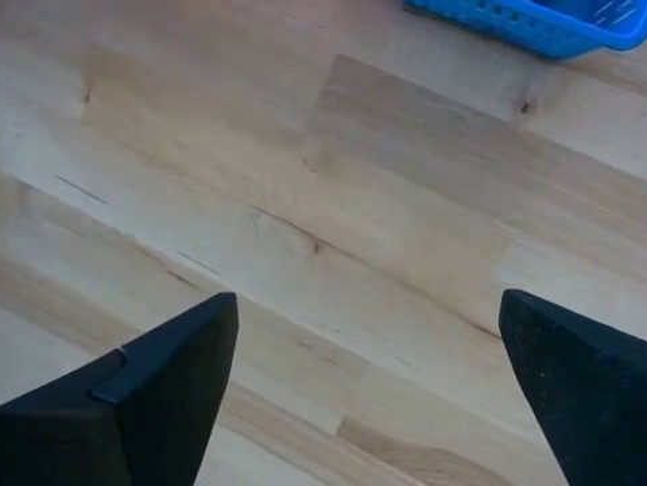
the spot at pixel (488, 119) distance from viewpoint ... 0.21 meters
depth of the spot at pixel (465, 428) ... 0.21 meters
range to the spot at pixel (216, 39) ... 0.23 meters
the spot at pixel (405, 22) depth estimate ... 0.21 meters
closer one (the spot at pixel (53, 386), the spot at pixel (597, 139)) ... the spot at pixel (53, 386)
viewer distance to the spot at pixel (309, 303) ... 0.23 meters
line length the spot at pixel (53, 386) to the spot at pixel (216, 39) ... 0.21 meters
